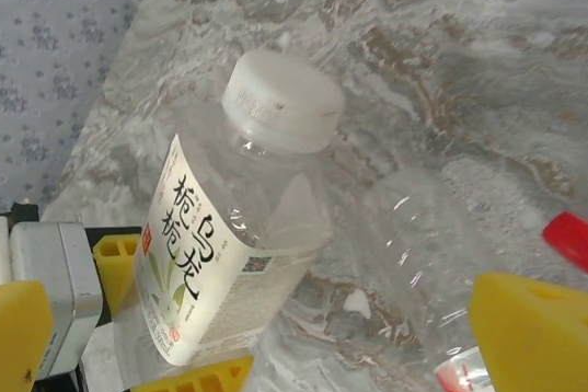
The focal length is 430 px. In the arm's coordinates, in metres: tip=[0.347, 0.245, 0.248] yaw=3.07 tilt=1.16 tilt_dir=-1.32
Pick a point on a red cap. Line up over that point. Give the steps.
Red cap: pixel (574, 240)
Going straight down, the gripper lands at: (465, 364)
Offset right in the picture: about 0.062 m
Offset up in the picture: about 0.052 m
Picture right, in the arm's axes = (cos(yaw), sin(yaw)) = (cos(3.07), sin(3.07)) = (-0.997, 0.072)
Picture up, in the arm's axes = (-sin(yaw), cos(yaw)) = (-0.072, -0.997)
Move = offset right * picture right + offset up * picture up = 0.062 * (-0.997, 0.072) + 0.052 * (-0.072, -0.997) = (-0.066, -0.047) m
New position = tip + move = (0.347, 0.245) + (-0.066, -0.047) = (0.281, 0.198) m
Length of the move = sqrt((-0.066)^2 + (-0.047)^2) = 0.081 m
Lined up before the move (within 0.02 m)? 0.081 >= 0.02, so no
